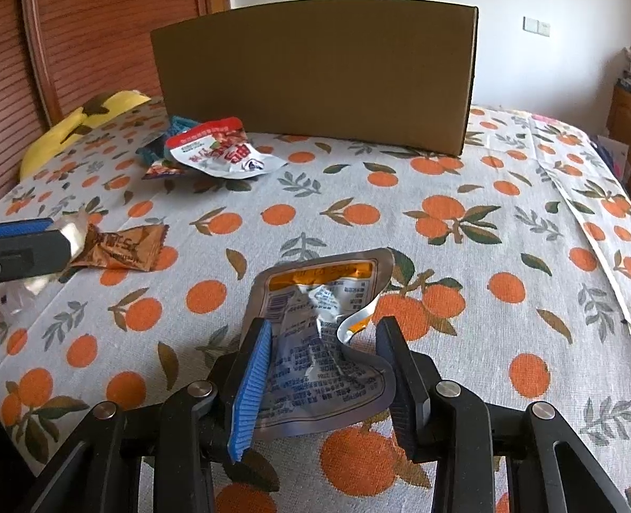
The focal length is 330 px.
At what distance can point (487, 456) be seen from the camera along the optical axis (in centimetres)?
5.2

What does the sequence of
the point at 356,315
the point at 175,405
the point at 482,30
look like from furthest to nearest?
the point at 482,30 > the point at 356,315 > the point at 175,405

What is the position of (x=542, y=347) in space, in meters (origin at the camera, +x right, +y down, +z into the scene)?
(0.097, 0.040, 0.112)

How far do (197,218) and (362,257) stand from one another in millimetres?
114

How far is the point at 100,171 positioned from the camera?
0.270 metres

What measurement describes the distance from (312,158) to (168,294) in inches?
5.91

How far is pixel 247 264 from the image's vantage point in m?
0.163

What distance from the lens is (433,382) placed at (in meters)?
0.082

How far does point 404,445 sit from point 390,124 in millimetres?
228

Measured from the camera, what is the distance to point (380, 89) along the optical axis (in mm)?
219

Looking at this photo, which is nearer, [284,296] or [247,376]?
[247,376]

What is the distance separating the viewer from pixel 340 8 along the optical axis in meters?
0.182

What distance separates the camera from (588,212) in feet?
0.573

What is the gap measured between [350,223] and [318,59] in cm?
13.8

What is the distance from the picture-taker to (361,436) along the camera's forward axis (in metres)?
0.098

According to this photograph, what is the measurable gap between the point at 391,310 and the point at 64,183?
340 mm

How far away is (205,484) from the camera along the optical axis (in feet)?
0.169

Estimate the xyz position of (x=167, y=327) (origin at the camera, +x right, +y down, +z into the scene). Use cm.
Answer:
(-6.8, 3.2, 13.6)

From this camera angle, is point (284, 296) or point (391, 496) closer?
point (391, 496)

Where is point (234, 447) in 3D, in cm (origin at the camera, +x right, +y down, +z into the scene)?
(-1.9, 4.6, 6.7)

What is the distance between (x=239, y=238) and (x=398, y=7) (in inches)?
7.33

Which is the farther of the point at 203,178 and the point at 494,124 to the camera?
the point at 494,124

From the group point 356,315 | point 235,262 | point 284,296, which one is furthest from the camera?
point 235,262
